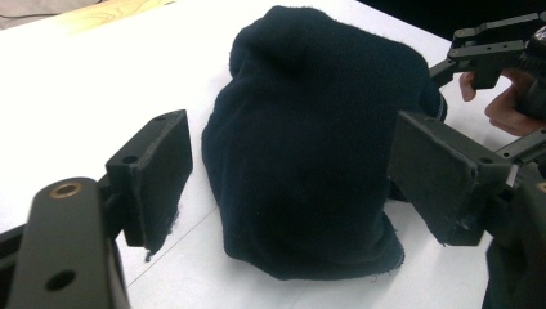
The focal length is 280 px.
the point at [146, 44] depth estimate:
35.4 centimeters.
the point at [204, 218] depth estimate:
22.2 centimeters.
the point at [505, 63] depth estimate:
22.2 centimeters.
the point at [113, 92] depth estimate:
29.5 centimeters.
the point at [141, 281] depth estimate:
18.7 centimeters.
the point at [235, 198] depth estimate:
17.4 centimeters.
